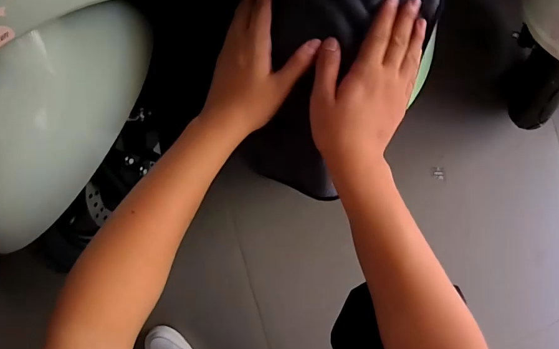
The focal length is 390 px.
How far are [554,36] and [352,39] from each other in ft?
1.197

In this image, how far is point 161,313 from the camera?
0.760 m

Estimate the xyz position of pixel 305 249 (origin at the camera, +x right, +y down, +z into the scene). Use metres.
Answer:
(0.052, 0.152, 0.770)

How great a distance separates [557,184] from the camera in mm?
770

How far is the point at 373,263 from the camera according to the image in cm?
35.2

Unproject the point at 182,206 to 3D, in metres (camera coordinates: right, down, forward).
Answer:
(-0.089, 0.029, 0.345)

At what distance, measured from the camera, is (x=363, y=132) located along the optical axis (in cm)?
34.6

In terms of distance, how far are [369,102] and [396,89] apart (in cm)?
4.1

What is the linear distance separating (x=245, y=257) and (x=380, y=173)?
0.479 meters

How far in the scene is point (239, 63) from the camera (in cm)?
37.4

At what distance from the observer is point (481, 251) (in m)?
0.794

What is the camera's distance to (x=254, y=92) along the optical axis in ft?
1.208

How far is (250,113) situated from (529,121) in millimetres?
595

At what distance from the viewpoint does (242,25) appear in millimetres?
388

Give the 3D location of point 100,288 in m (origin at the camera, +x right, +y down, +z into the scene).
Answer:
(-0.142, 0.085, 0.266)

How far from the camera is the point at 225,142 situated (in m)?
0.368

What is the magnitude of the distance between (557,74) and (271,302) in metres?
0.709
